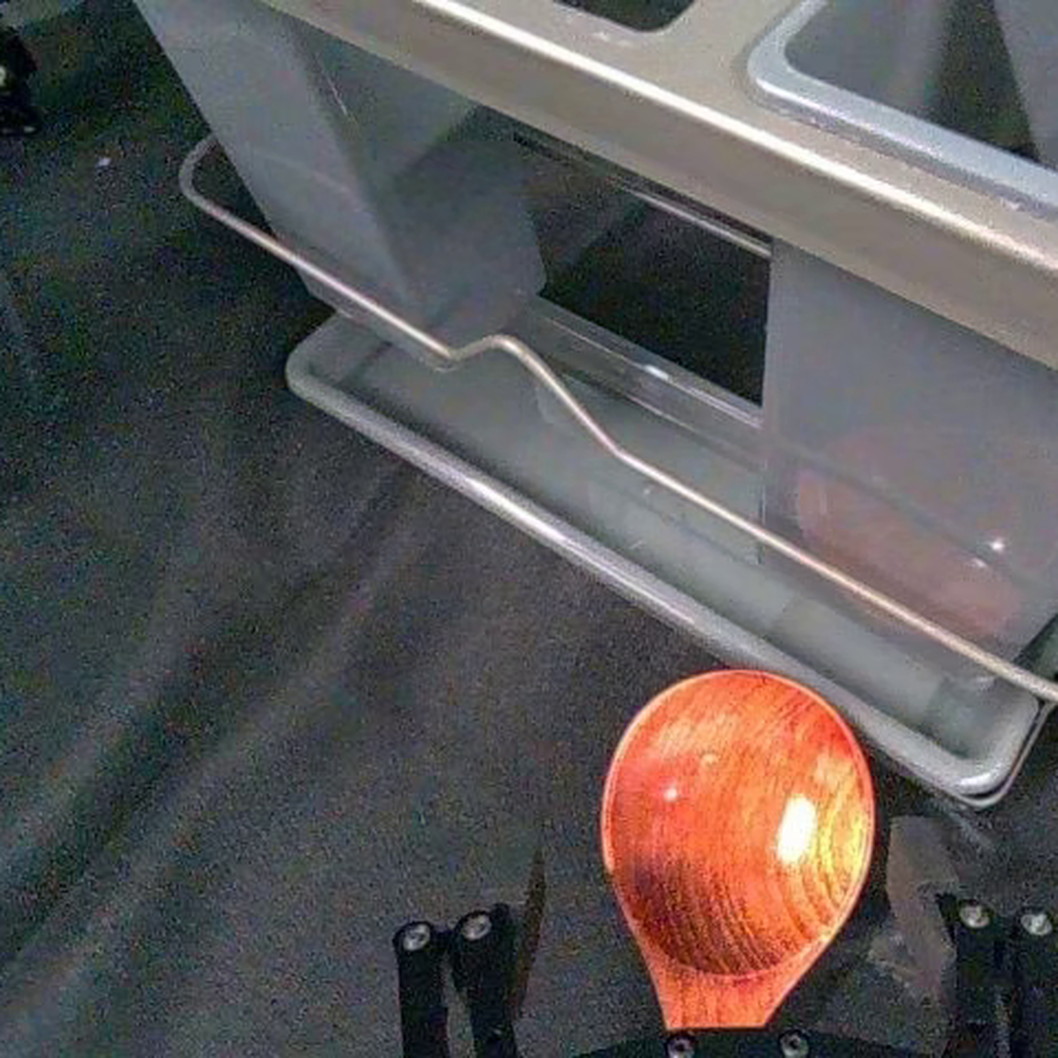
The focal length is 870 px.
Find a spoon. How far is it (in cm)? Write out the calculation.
Location: (739, 794)
Edges: (602, 851), (871, 851)
Size in pixels = 871 − 602 = 269 px
True size ≈ 5.9 cm
Depth = focal length × true size ÷ size in pixels = 870 × 5.9 ÷ 269 = 19.1 cm
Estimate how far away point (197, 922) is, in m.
0.22
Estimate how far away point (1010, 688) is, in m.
0.21
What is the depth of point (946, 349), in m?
0.11
